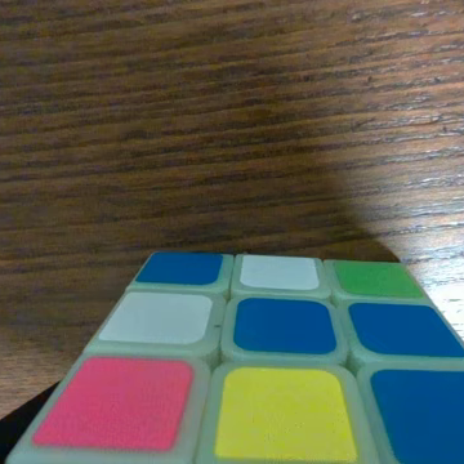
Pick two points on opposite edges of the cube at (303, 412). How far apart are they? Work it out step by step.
Actual size ≈ 1.9 cm
Edges: (205, 413), (362, 412)
Size in the image = √((362 − 205)² + (413 − 412)²) = 157 px
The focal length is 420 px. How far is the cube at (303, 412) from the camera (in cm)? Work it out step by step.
Distance = focal length × actual size ÷ size in the image = 420 × 1.9 ÷ 157 = 5.1 cm
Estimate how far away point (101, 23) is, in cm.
7.8
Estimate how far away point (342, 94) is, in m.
0.082
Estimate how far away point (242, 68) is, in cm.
8.0
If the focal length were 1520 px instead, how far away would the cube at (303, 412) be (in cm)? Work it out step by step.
Distance = focal length × actual size ÷ size in the image = 1520 × 1.9 ÷ 157 = 18.4 cm
